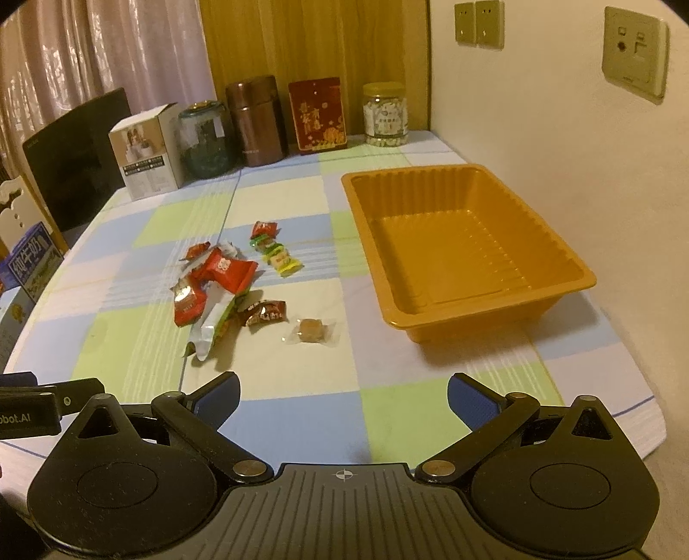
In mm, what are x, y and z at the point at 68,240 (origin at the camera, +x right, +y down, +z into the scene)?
(-973, -207, 823)

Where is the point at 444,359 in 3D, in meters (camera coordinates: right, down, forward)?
(0.091, 0.054, 0.275)

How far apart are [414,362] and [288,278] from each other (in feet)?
0.581

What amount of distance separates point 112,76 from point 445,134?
5.277ft

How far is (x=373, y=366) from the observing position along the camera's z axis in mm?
279

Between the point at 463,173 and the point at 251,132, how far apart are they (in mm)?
432

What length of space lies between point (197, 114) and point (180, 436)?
67.2 cm

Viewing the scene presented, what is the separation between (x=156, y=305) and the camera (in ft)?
1.194

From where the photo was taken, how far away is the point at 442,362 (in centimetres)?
27.3

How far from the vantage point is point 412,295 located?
13.09 inches

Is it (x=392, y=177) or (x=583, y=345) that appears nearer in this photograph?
(x=583, y=345)

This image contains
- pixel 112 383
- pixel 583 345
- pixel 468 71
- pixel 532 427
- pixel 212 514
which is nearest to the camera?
pixel 212 514

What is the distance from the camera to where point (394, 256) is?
378 mm

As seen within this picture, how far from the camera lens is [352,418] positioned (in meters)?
0.246

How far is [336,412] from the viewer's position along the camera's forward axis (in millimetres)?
251

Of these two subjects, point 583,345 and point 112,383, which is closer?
point 583,345

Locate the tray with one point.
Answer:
(495, 297)

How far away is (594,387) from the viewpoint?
0.227 m
